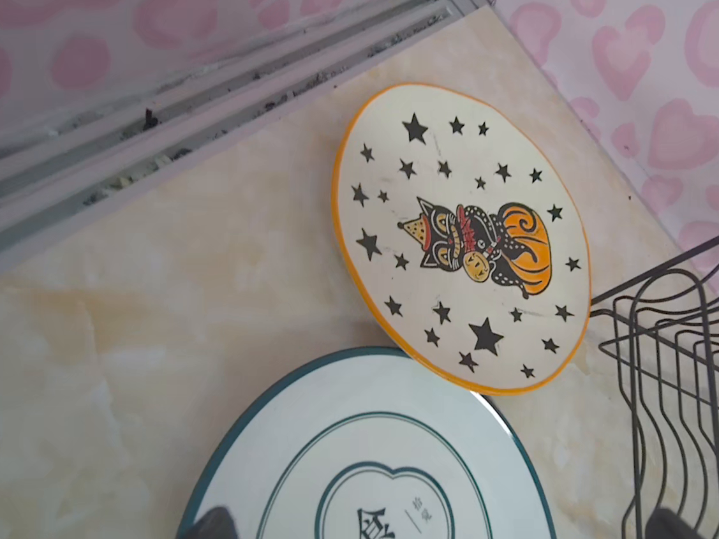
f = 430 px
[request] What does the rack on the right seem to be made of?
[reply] It seems to be made of metal wire.
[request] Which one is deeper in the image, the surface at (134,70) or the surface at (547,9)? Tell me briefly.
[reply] Probably the surface at (547,9).
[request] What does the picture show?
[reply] It shows a star-patterned plate with a cartoon cat and pumpkin overlapping a white plate with a dark green rim on a beige marbled surface, beside a dark wire rack and pink heart-patterned walls.
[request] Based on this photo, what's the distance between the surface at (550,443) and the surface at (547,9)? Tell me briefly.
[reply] My estimate is 16.3 inches.
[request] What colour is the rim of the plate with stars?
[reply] The rim is orange.
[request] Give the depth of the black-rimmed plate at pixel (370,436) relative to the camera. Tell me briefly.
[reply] 9.6 inches from the camera.
